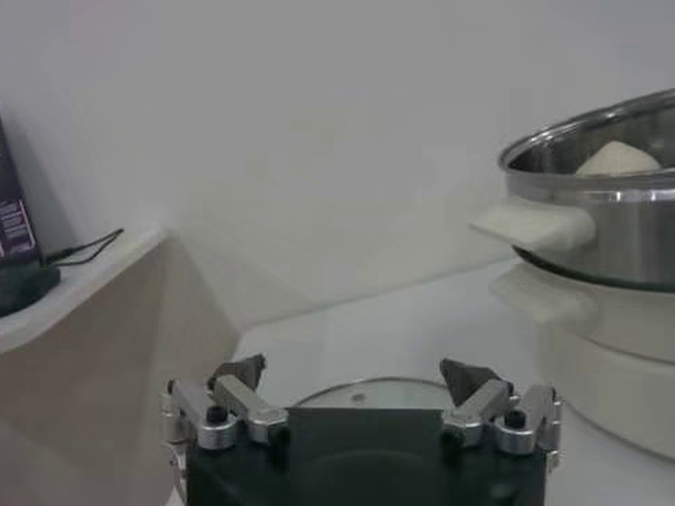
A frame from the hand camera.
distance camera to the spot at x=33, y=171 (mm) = 716
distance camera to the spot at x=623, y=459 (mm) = 342
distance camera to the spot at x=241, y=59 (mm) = 649
